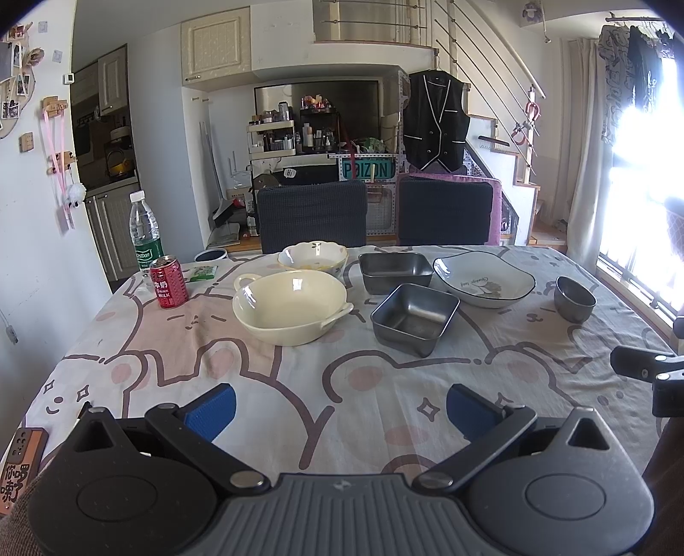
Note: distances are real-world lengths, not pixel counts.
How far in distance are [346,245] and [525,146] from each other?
191.6 cm

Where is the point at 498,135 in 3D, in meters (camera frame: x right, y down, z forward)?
(1.164, -1.313, 1.895)

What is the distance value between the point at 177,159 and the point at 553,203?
341.8cm

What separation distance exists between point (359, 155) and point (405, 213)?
1.033 metres

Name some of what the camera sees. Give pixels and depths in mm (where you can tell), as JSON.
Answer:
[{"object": "small round steel bowl", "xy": [574, 298]}, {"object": "green packet", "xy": [200, 272], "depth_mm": 704}, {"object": "water bottle", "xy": [145, 233]}, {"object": "red drink can", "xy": [169, 282], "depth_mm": 554}, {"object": "scalloped floral bowl", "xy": [313, 255], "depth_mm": 711}, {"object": "cream two-handled bowl", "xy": [290, 306], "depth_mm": 547}]

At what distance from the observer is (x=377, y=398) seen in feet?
1.263

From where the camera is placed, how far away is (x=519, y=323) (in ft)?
1.639

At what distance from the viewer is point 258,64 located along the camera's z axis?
152.2 cm

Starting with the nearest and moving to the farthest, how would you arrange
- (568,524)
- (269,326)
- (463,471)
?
(568,524)
(463,471)
(269,326)

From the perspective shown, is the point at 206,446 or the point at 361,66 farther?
the point at 361,66

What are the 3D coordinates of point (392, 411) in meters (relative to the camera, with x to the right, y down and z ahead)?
(0.061, 0.118, 0.364)

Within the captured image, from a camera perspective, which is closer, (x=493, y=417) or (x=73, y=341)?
(x=493, y=417)

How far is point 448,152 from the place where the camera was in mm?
1899

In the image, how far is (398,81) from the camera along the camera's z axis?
5.566 feet

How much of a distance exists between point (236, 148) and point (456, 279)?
2370mm

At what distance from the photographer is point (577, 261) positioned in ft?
7.604

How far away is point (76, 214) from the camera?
0.868 meters

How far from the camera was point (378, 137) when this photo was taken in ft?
7.477
